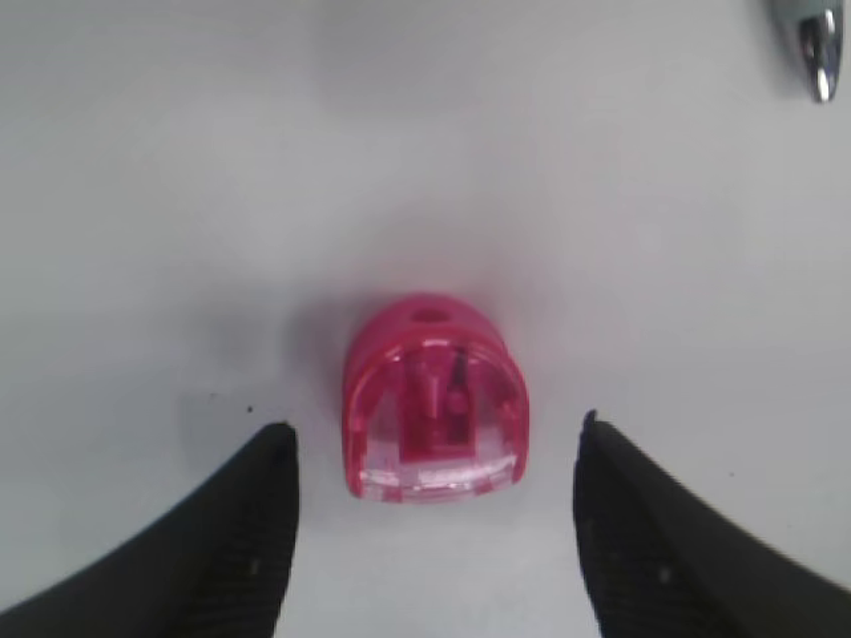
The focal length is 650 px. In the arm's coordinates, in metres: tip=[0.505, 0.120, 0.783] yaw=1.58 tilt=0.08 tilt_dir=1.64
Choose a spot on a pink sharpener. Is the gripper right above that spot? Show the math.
Pink sharpener: at (434, 399)
Spot straight below the gripper: (437, 455)
Gap right in the image: about -0.001 m
Gap up in the image: about 0.012 m
Image right, in the arm's axes = (cos(yaw), sin(yaw)) = (cos(1.58), sin(1.58)) = (-0.009, 1.000)
Image up, in the arm's axes = (-sin(yaw), cos(yaw)) = (-1.000, -0.009)
Move = gap right * image right + gap up * image up = -0.001 * (-0.009, 1.000) + 0.012 * (-1.000, -0.009) = (-0.012, -0.001) m
Goal = tip + move = (0.505, 0.120) + (-0.012, -0.001) = (0.493, 0.119) m
Distance to move = sqrt((-0.012)^2 + (-0.001)^2) = 0.012 m
Lined up (within 0.02 m)? 0.012 < 0.02, so yes
